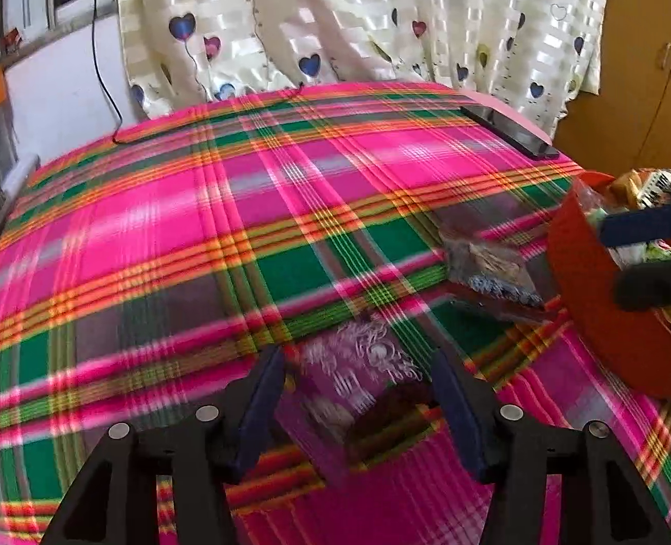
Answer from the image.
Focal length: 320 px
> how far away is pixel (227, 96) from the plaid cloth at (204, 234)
36.2 cm
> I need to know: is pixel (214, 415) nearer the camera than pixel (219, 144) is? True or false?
true
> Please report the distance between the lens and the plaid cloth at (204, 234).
21.0 cm
